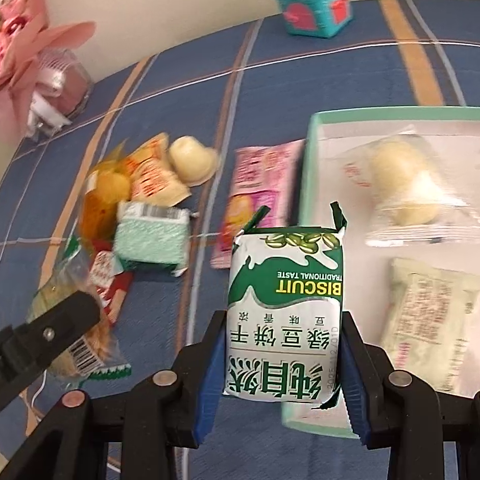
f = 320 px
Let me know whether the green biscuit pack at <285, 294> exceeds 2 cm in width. yes
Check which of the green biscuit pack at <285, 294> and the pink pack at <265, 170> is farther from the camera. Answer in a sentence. Between the pink pack at <265, 170> and the green biscuit pack at <285, 294>, the one that lies farther from the camera is the pink pack.
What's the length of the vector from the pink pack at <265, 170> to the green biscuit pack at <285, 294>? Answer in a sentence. A straight line from the pink pack at <265, 170> to the green biscuit pack at <285, 294> would be 143 mm long.
